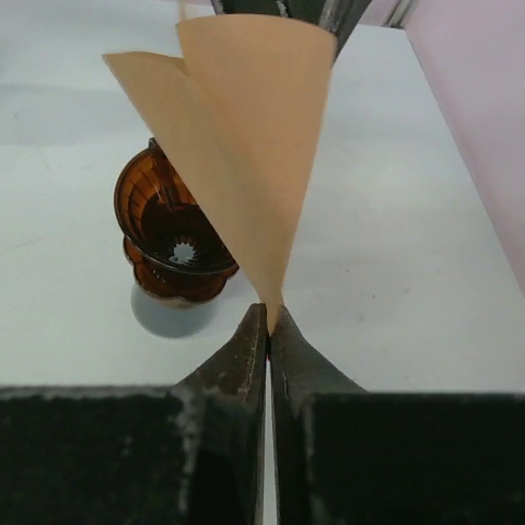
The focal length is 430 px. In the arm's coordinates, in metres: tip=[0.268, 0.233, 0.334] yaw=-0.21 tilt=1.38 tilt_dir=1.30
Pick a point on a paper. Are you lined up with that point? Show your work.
Paper: at (231, 109)
Spot straight below the gripper: (174, 424)
Gap right in the image ≈ -0.023 m (measured parallel to the ground, though from here the point appears right of the landing spot)
Gap up in the image ≈ 0.060 m
Image right, in the arm's axes = (cos(yaw), sin(yaw)) = (cos(-0.21), sin(-0.21)) = (0.978, -0.208)
Image up, in the arm's axes = (-sin(yaw), cos(yaw)) = (0.208, 0.978)
Move = gap right × image right + gap up × image up = -0.023 × (0.978, -0.208) + 0.060 × (0.208, 0.978) = (-0.010, 0.063) m
Target = tip + move = (0.268, 0.233) + (-0.010, 0.063) = (0.258, 0.296) m
Distance to move = √((-0.010)² + 0.063²) = 0.064 m
Lined up (within 0.02 m)? 0.064 ≥ 0.02, so no
